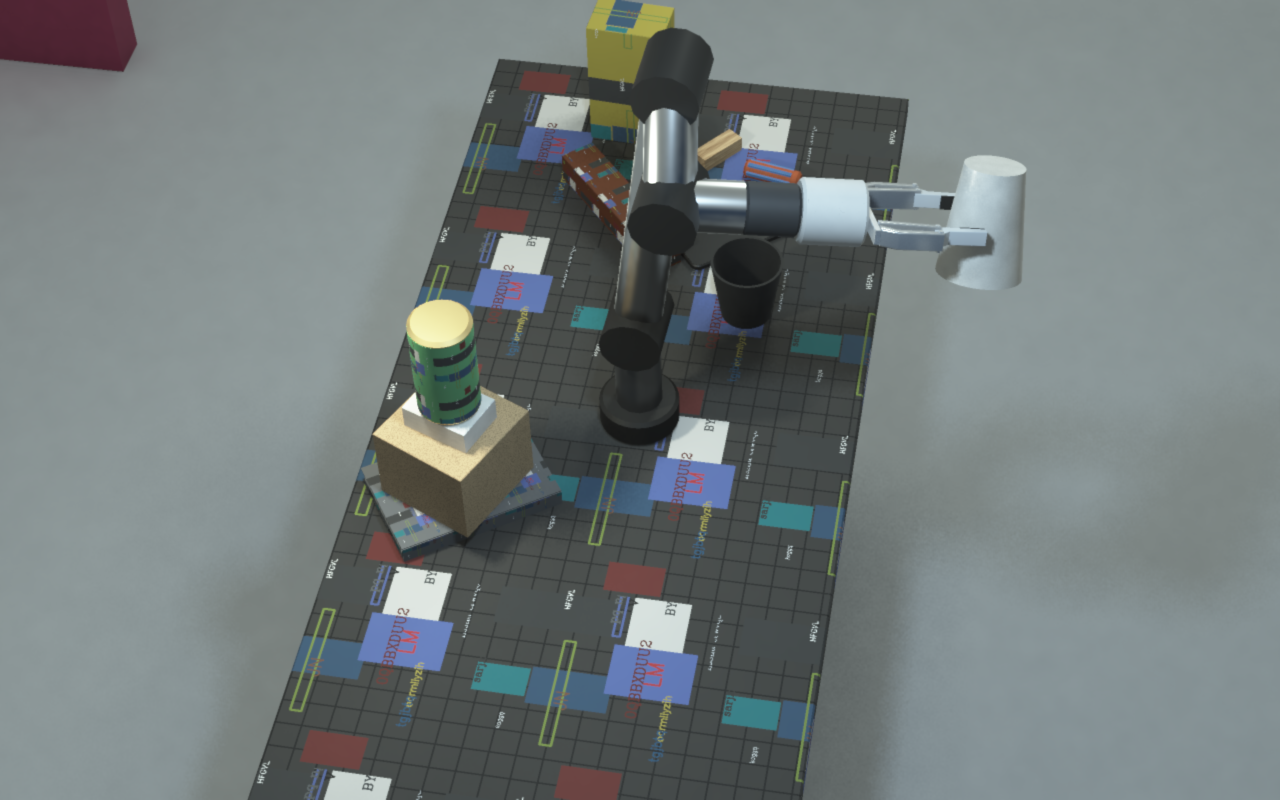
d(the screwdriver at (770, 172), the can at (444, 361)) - 0.6 m.
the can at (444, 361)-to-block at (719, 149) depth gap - 0.5 m.
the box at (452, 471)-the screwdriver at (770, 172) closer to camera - The box.
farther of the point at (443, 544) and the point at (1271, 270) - The point at (1271, 270).
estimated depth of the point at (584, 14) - 4.0 m.
